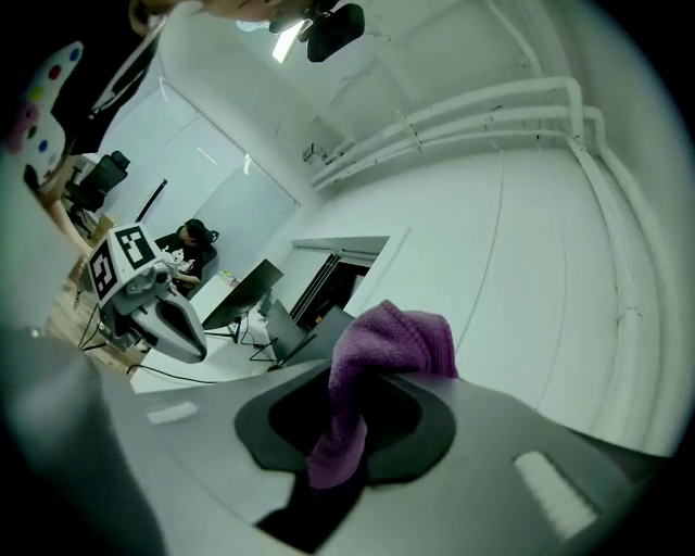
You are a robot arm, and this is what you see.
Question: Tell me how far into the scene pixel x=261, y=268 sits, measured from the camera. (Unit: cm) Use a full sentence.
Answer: In this image, the depth of pixel x=261, y=268 is roughly 58.5 centimetres.

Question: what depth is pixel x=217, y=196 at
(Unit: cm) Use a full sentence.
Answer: The depth of pixel x=217, y=196 is 201.8 centimetres.

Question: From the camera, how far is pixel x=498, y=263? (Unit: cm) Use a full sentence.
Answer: The estimated depth of pixel x=498, y=263 from the camera is 51.0 centimetres.

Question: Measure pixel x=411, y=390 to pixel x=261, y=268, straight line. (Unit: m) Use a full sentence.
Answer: As the crow flies, pixel x=411, y=390 to pixel x=261, y=268 is 0.634 metres.

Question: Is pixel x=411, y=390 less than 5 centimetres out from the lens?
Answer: no

